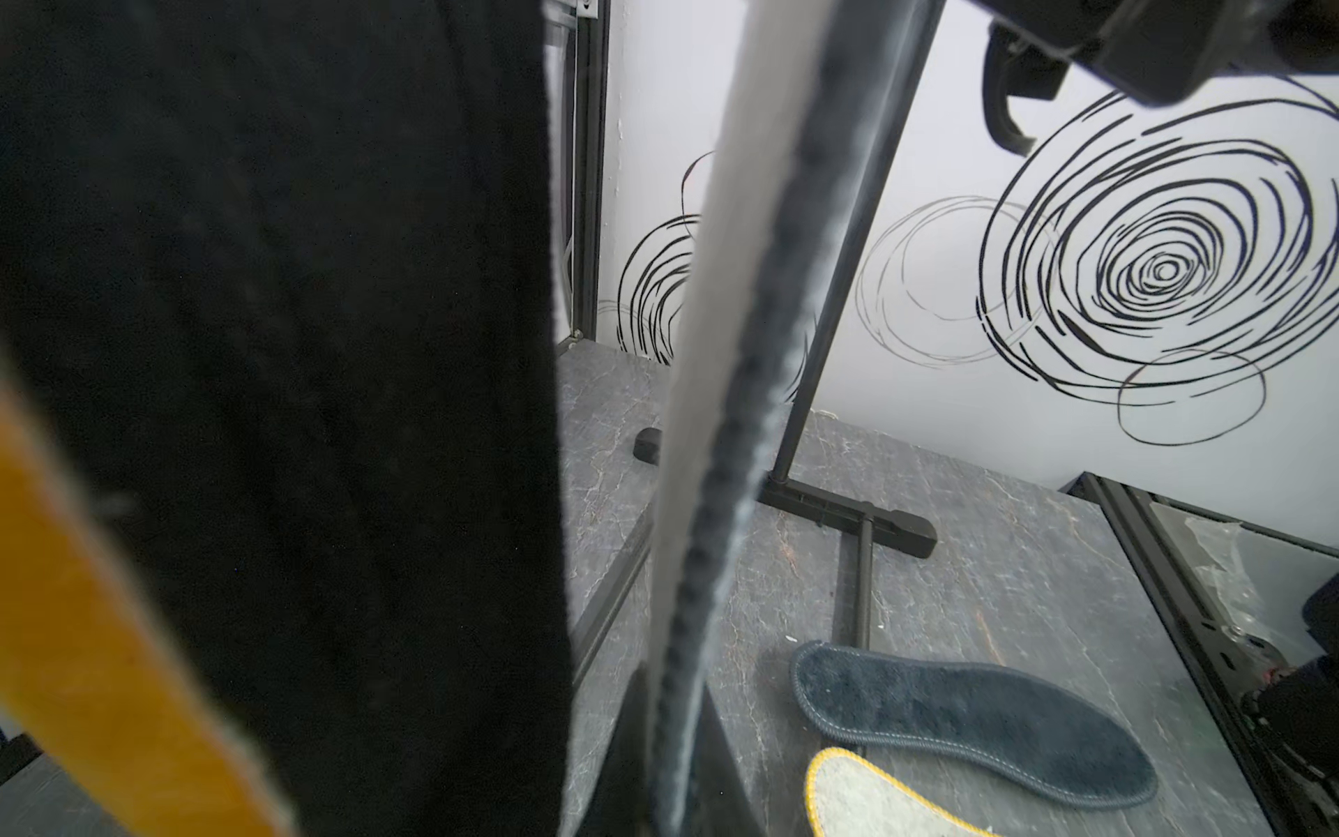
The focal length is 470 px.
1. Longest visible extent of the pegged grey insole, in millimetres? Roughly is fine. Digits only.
260
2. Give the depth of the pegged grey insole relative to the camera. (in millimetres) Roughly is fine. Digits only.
326
